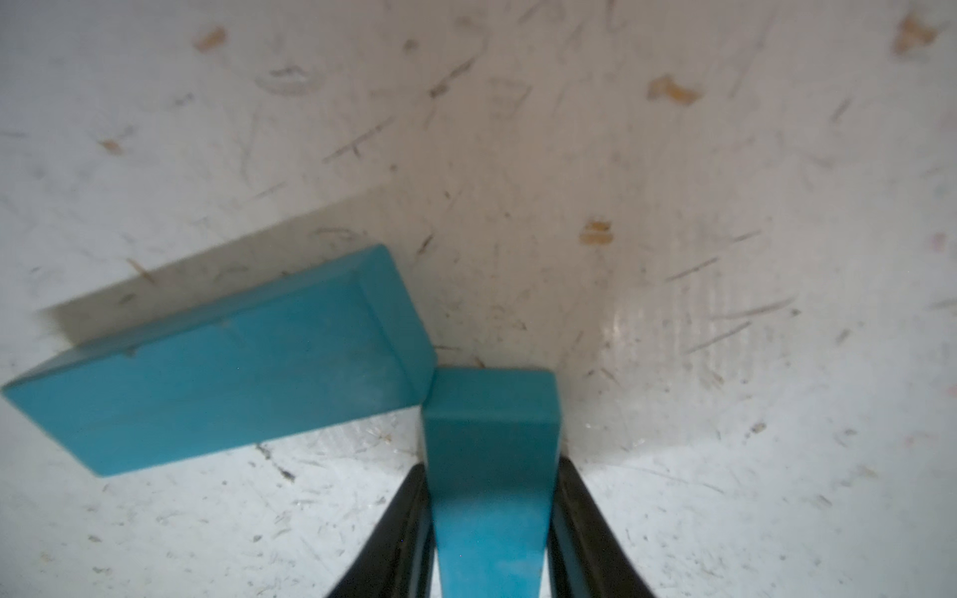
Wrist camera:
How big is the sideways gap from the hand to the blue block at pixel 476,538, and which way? 0.1 cm to the left
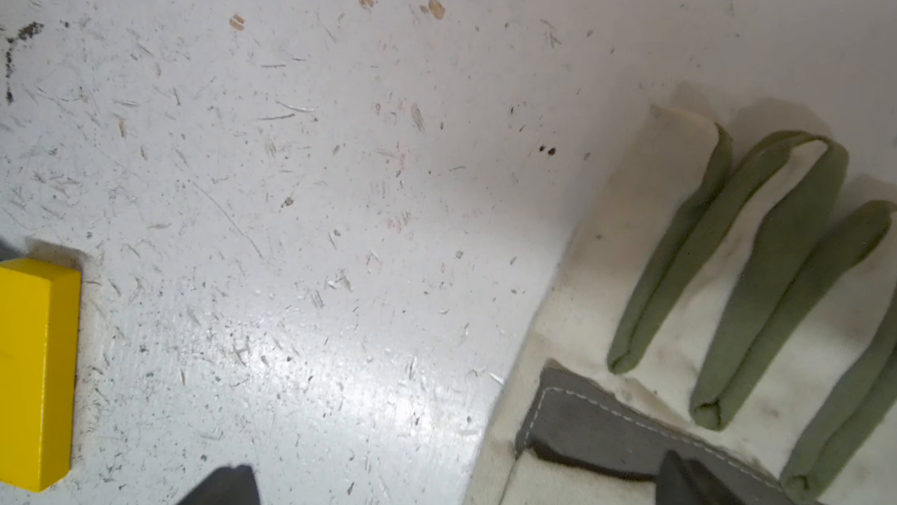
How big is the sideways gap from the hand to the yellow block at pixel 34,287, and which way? 16.3 cm to the left
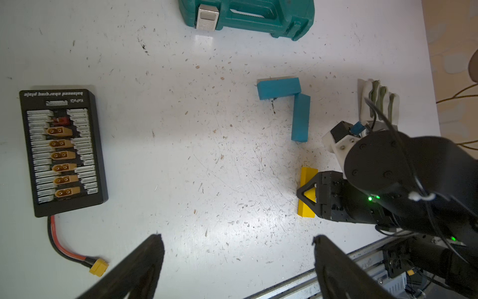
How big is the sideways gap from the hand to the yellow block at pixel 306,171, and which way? 13.6 cm to the right
